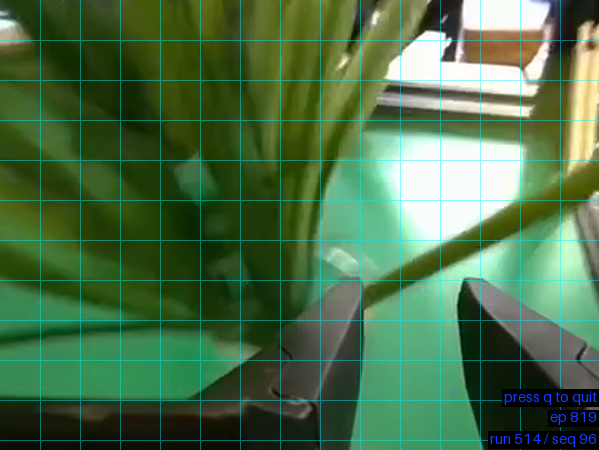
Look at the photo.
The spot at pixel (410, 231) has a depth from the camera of 39.6 centimeters.
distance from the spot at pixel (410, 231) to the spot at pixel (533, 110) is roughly 24.4 centimeters
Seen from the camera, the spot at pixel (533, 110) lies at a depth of 52.5 centimeters.
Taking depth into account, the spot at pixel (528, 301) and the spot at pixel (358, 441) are 15.2 centimeters apart.
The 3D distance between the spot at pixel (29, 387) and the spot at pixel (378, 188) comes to 29.0 centimeters.
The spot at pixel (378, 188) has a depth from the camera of 44.8 centimeters.
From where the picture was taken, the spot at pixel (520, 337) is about 7.6 centimeters away.
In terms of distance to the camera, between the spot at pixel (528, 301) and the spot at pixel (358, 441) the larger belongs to the spot at pixel (528, 301).
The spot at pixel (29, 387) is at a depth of 29.6 centimeters.
